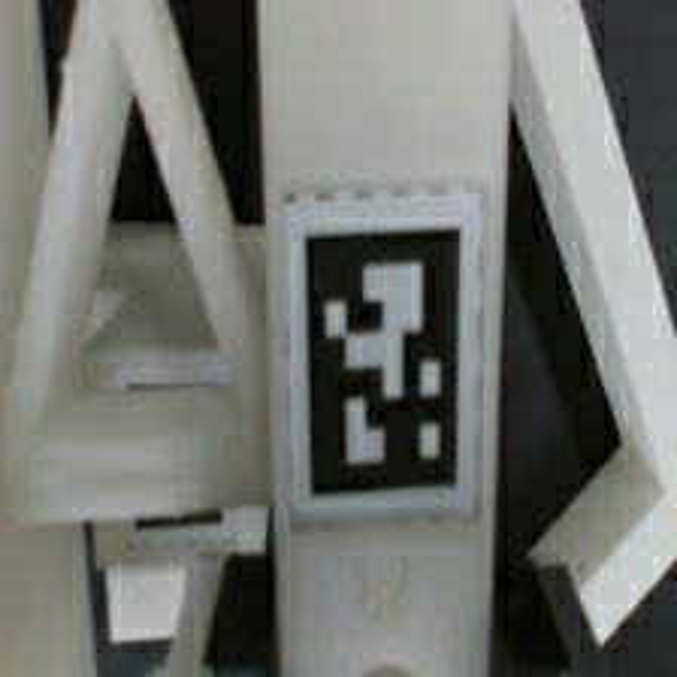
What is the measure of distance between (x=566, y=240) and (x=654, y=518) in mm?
73

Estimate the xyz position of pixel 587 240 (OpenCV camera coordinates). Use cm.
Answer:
(9.0, -1.9, 17.6)

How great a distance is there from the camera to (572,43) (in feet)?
0.550

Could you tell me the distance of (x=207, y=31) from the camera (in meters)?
0.189

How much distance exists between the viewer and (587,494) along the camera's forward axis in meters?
0.217

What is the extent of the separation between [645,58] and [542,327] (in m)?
0.077

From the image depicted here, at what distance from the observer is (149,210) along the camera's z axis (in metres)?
0.195

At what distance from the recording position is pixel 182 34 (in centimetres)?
18.7

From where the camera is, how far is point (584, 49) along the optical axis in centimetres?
16.8

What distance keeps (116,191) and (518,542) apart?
19.6cm

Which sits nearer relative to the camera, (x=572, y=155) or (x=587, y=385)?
(x=572, y=155)

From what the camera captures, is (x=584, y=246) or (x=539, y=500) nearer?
(x=584, y=246)

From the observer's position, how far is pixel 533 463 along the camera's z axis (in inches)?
8.54

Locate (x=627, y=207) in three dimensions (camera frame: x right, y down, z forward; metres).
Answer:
(0.103, -0.026, 0.175)

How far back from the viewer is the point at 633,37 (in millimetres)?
203

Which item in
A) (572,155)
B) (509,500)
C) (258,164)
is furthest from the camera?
(509,500)

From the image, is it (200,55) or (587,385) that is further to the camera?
(587,385)

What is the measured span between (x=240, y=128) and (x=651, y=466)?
0.608 ft

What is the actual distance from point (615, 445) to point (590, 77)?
9.9 centimetres

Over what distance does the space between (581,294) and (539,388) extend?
2.9 cm

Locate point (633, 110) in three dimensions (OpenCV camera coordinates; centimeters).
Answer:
(12.5, -5.4, 20.6)

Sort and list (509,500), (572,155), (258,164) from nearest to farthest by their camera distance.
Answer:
1. (572,155)
2. (258,164)
3. (509,500)

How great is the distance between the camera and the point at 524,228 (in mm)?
202
